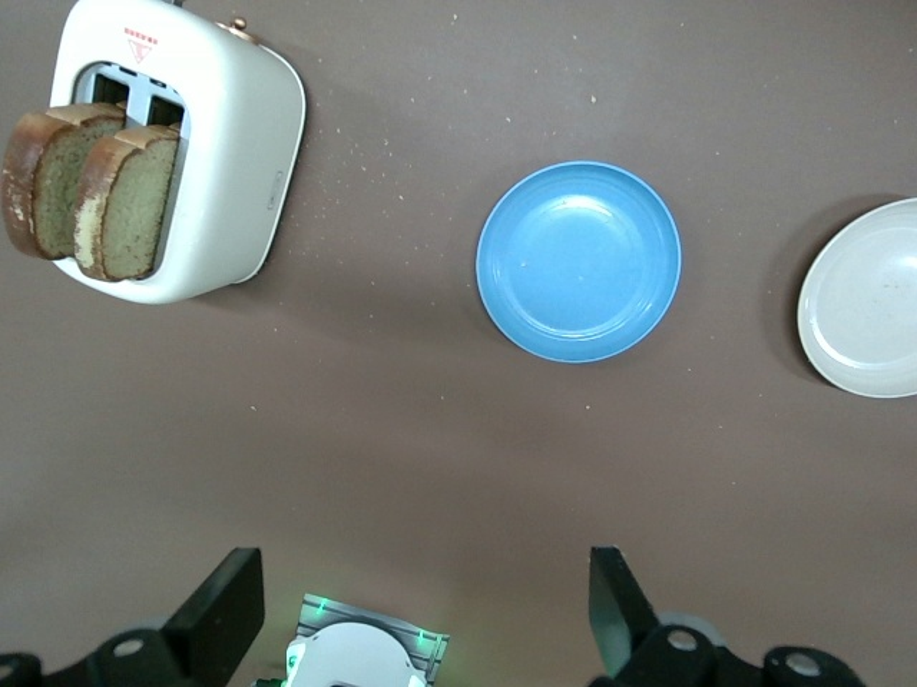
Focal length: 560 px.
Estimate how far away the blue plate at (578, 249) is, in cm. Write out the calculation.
Physical size ~ 19.8 cm
Edges: (477, 262), (679, 262)
Size in the image = 679 - 477 = 202 px
Depth = focal length * physical size / size in the image = 560 * 19.8 / 202 = 54.9 cm
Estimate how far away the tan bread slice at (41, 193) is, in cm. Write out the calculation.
Physical size ~ 10.5 cm
Edges: (19, 249), (77, 104)
Size in the image = sqrt((77 - 19)**2 + (249 - 104)**2) = 156 px
Depth = focal length * physical size / size in the image = 560 * 10.5 / 156 = 37.7 cm
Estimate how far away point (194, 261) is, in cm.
43.7
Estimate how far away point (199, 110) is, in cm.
39.5
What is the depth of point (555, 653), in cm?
71.8
